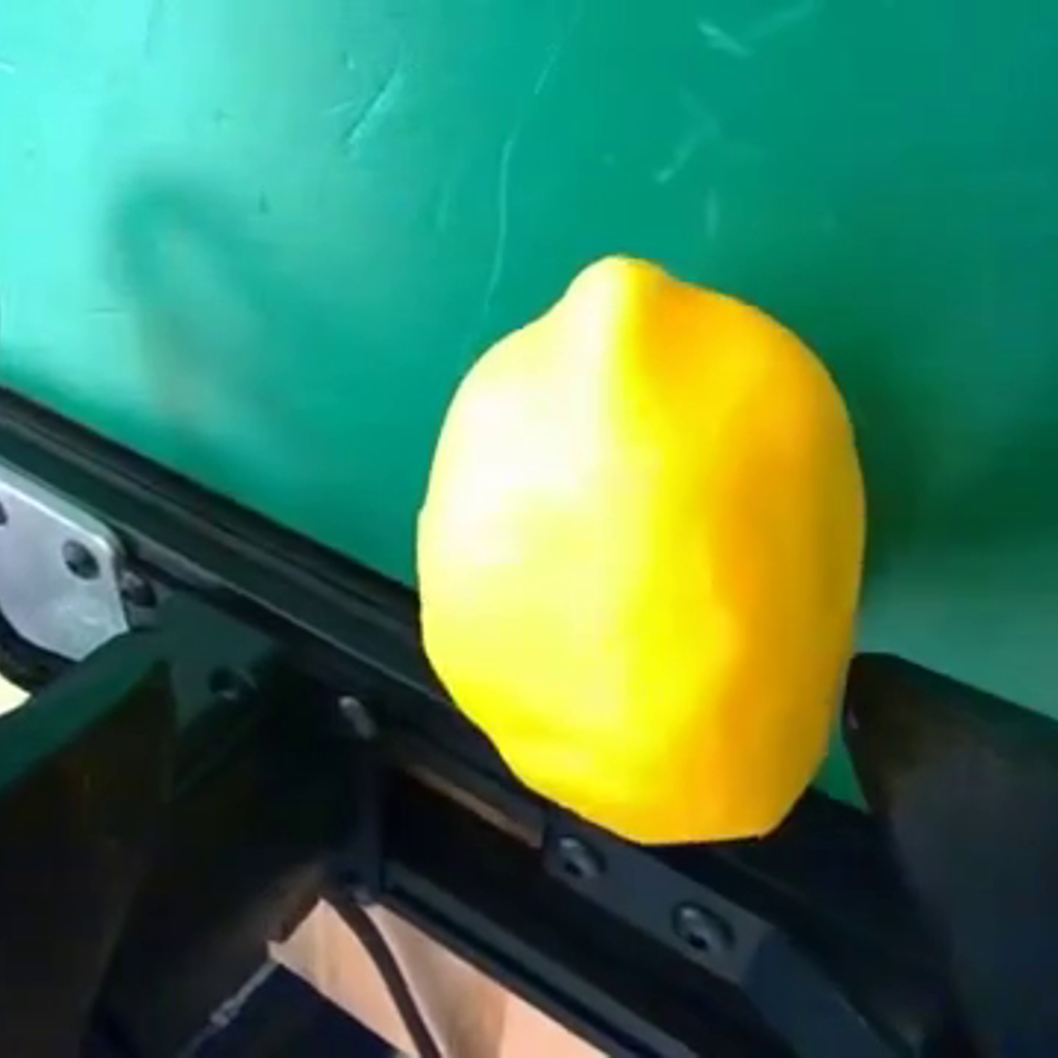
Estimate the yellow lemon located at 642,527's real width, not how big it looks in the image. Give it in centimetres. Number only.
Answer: 4.8
